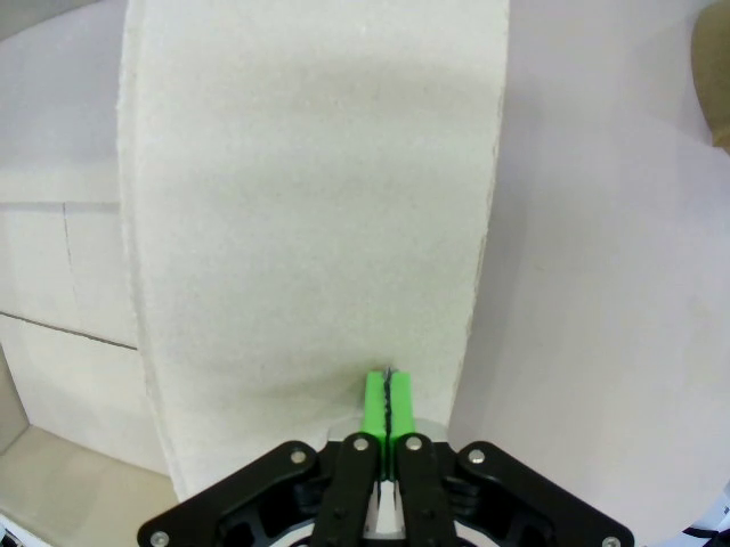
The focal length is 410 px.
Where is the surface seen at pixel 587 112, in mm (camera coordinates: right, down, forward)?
(113, -87, 173)

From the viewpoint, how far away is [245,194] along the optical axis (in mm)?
105

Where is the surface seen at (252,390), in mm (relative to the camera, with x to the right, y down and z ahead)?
(-37, 35, 127)

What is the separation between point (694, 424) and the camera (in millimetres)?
236

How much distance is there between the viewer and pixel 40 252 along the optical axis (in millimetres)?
219

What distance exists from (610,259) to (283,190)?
18.4 cm

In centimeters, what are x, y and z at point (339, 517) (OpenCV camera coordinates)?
(-0.6, 5.0, 7.7)

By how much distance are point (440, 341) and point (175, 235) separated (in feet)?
0.30

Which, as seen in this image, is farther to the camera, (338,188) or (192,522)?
(338,188)

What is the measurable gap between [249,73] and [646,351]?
0.26 meters

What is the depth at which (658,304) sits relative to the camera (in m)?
0.20

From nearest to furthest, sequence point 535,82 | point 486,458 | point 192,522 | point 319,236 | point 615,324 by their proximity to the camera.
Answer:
point 192,522
point 486,458
point 319,236
point 535,82
point 615,324

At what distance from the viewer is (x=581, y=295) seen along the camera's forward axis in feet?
0.68

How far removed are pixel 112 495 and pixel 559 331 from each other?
13.61 inches

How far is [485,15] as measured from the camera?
98 millimetres

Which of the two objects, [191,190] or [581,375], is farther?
[581,375]

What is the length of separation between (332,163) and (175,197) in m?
0.05

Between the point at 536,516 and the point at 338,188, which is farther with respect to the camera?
the point at 338,188

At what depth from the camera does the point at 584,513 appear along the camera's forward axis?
0.233 ft

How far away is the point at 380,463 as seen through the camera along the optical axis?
0.320ft

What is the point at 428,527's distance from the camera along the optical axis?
0.234 feet

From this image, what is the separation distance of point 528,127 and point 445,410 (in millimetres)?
138

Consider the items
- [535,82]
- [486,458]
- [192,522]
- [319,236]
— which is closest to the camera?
[192,522]
